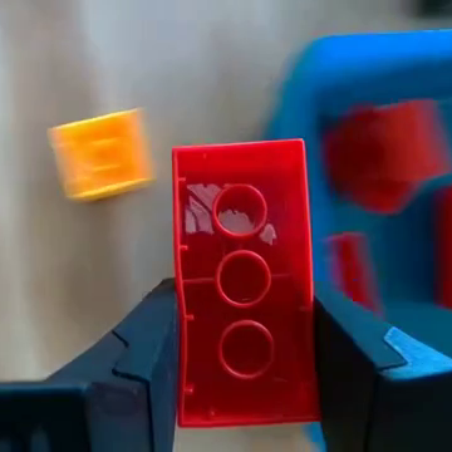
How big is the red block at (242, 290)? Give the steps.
True span: about 6.4 cm
Endpoints: (236, 145), (249, 423)
Apparent span = sqrt((249 - 236)^2 + (423 - 145)^2) = 278 px
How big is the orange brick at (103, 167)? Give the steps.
True span: about 3.4 cm
Endpoints: (93, 119), (110, 195)
Apparent span = sqrt((110 - 93)^2 + (195 - 119)^2) = 78 px
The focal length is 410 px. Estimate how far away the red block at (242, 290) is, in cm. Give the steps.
Depth = focal length * true span / apparent span = 410 * 6.4 / 278 = 9.4 cm
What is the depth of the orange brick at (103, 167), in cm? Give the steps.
Depth = focal length * true span / apparent span = 410 * 3.4 / 78 = 17.9 cm
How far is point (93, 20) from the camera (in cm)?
19.9
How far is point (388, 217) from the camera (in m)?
0.222
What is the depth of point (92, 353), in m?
0.067
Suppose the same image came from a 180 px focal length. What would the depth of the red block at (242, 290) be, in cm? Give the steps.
Depth = focal length * true span / apparent span = 180 * 6.4 / 278 = 4.1 cm
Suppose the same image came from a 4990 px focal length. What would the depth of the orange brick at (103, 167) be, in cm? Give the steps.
Depth = focal length * true span / apparent span = 4990 * 3.4 / 78 = 217.5 cm
